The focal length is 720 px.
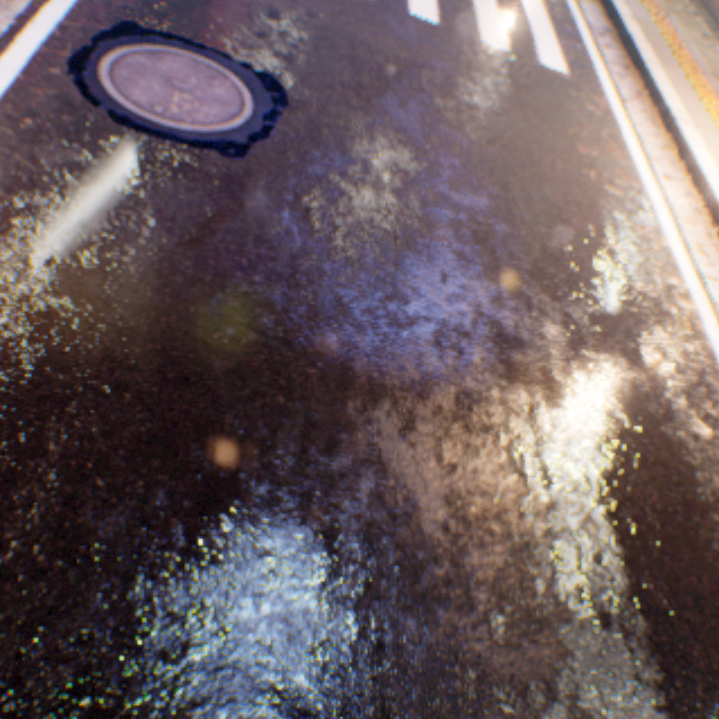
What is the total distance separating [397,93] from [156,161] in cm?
256

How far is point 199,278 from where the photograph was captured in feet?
13.0

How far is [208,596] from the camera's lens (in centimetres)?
284

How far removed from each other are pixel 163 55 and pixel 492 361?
333 cm

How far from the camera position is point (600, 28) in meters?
9.37

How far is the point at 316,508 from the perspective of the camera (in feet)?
10.6

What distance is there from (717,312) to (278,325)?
3634mm

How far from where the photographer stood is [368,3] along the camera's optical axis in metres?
7.29

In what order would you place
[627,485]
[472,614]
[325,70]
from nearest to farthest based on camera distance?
[472,614], [627,485], [325,70]

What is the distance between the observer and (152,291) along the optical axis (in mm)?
3777

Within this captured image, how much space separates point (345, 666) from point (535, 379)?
214 centimetres

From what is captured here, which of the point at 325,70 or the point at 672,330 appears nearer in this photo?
the point at 672,330

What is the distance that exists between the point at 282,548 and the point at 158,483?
0.59m

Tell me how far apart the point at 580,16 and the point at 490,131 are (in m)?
4.43

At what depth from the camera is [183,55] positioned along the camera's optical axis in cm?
543

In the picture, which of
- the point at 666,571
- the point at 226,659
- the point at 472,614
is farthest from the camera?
the point at 666,571

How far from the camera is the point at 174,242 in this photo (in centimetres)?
408

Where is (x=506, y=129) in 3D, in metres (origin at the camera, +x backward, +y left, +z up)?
(-6.44, -1.34, 2.08)

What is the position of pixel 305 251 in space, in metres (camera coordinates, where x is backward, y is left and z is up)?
(-4.39, 0.32, 0.66)

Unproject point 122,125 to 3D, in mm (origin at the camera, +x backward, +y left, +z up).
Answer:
(-4623, 1487, 1490)

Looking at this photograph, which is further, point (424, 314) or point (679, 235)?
point (679, 235)

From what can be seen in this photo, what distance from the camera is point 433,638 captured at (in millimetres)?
3013

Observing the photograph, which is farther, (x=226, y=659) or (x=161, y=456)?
(x=161, y=456)
